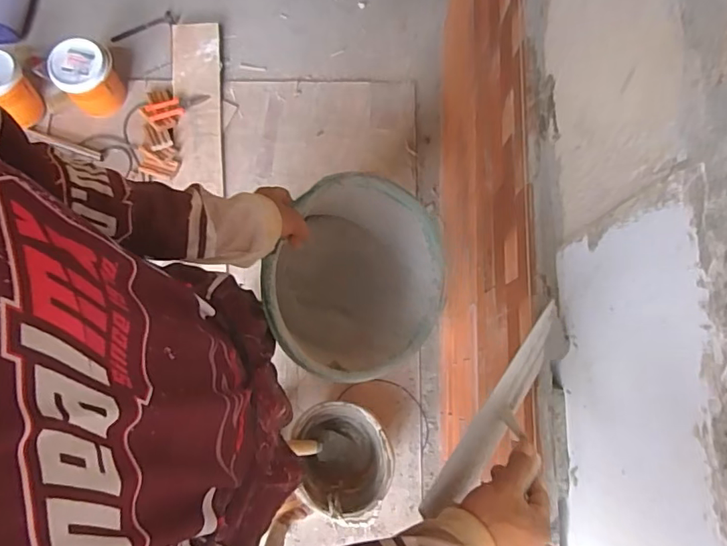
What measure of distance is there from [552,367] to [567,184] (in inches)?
9.47

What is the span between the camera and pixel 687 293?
440mm

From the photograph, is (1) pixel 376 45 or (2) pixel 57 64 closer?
(2) pixel 57 64

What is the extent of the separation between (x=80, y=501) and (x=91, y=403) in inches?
1.69

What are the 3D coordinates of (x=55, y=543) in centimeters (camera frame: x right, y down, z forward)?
(-12.4, 10.9, 20.2)

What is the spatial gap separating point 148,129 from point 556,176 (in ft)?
4.063

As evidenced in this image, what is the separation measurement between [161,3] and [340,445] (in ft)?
4.770

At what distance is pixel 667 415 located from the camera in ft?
1.488

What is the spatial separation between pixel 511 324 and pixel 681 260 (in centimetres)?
36.6

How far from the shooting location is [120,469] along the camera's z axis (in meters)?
0.252

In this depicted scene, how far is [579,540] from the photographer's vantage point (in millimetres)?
602

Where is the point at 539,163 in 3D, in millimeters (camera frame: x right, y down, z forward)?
(248, -155, 736)

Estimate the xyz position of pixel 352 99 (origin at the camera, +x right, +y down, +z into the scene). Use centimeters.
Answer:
(-3.4, -53.1, 157.4)

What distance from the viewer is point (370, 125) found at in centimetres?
156.5

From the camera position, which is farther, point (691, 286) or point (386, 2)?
point (386, 2)

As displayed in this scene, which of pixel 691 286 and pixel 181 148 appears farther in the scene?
pixel 181 148

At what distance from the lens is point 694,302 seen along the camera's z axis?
1.417ft

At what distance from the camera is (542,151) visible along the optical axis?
2.433 feet

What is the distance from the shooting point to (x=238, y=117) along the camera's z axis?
5.097ft

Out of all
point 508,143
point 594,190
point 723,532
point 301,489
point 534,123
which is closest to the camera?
point 723,532

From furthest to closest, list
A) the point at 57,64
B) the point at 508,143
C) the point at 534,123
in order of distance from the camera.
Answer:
1. the point at 57,64
2. the point at 508,143
3. the point at 534,123

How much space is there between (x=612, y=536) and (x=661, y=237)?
0.311m

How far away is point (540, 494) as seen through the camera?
532mm
